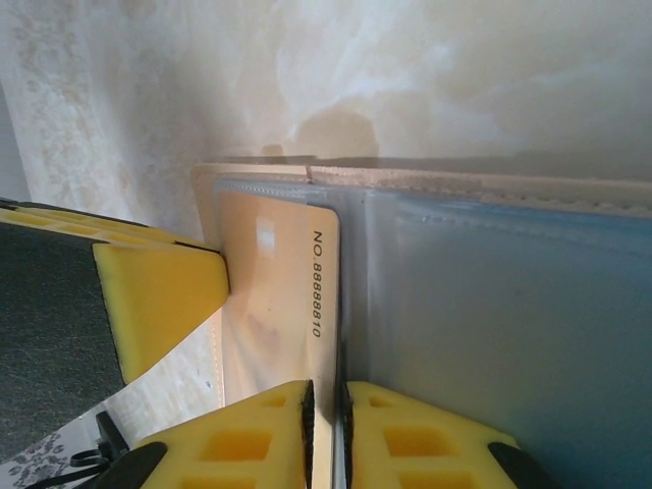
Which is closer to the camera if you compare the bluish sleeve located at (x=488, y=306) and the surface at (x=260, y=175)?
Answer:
bluish sleeve located at (x=488, y=306)
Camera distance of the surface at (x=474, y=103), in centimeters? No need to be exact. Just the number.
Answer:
6
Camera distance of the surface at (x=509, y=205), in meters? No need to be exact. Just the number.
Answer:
0.06
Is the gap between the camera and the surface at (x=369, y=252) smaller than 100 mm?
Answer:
Yes
